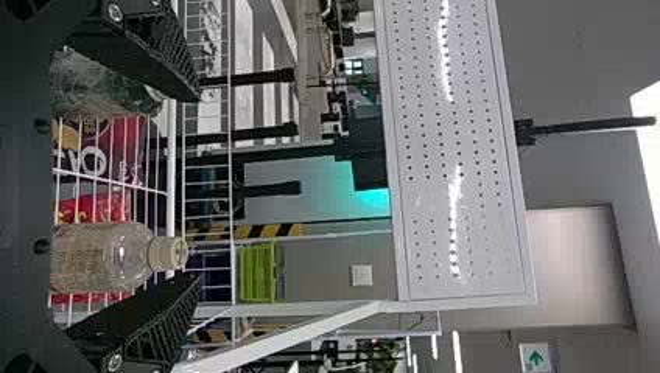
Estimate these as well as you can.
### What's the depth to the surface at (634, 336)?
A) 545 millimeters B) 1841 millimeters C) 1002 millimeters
B

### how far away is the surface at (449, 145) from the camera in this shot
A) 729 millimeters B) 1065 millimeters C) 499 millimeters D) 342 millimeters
C

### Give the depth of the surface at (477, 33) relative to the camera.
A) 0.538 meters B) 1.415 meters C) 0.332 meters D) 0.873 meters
A

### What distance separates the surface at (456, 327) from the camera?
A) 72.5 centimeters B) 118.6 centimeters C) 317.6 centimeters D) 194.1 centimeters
D

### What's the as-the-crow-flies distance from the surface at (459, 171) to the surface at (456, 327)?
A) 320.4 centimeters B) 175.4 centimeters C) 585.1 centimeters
B

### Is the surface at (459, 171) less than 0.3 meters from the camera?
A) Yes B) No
B

